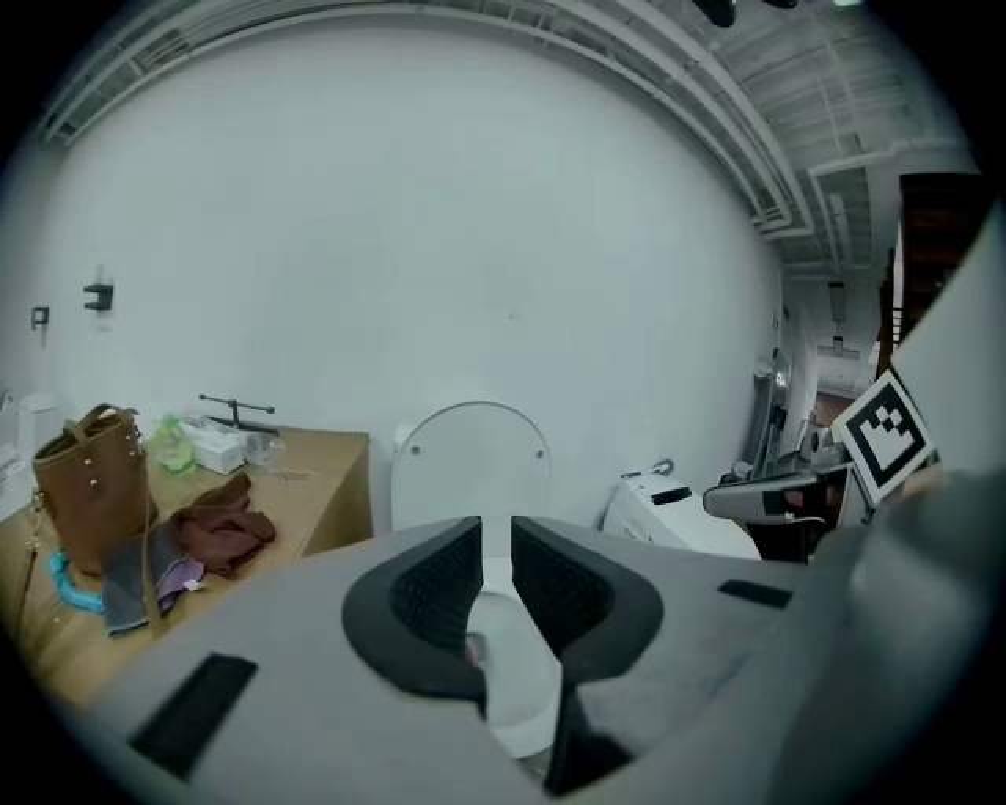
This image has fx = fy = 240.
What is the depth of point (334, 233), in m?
0.495
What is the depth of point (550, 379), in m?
0.772
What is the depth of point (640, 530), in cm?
73.0
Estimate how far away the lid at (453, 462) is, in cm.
53.3
